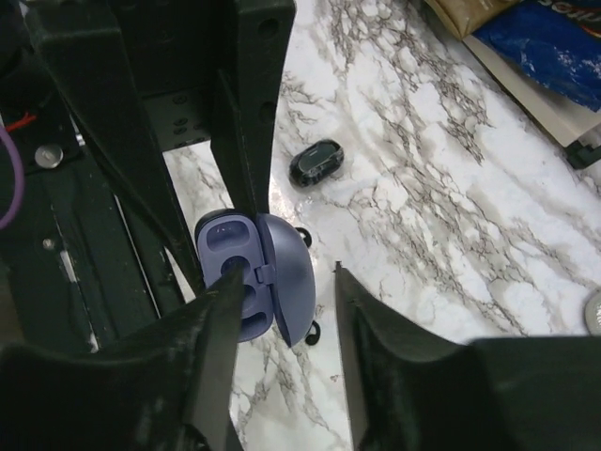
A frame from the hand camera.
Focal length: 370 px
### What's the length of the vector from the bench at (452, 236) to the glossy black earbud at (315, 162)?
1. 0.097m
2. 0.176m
2

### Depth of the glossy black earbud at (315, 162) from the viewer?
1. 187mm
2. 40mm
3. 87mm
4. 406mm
4

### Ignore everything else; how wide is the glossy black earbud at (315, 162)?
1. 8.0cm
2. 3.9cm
2

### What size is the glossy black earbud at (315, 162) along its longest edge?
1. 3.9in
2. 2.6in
2

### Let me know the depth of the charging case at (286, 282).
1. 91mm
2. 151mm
2

